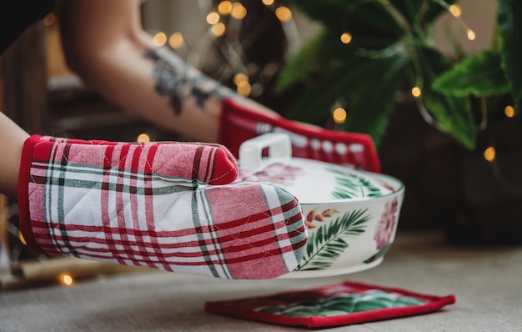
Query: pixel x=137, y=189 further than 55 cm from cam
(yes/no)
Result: Yes
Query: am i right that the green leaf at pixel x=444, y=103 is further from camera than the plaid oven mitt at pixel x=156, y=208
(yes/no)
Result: Yes
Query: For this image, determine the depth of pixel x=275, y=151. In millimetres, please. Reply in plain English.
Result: Looking through the camera, pixel x=275, y=151 is about 1131 mm away.
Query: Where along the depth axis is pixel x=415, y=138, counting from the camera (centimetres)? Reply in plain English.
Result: Along the camera's viewing axis, pixel x=415, y=138 is 174.4 cm out.
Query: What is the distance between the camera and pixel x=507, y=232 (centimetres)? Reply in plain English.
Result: The estimated depth of pixel x=507, y=232 from the camera is 147.9 cm.
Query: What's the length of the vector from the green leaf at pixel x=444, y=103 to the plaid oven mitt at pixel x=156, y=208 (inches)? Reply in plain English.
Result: distance from the green leaf at pixel x=444, y=103 to the plaid oven mitt at pixel x=156, y=208 is roughly 20.7 in
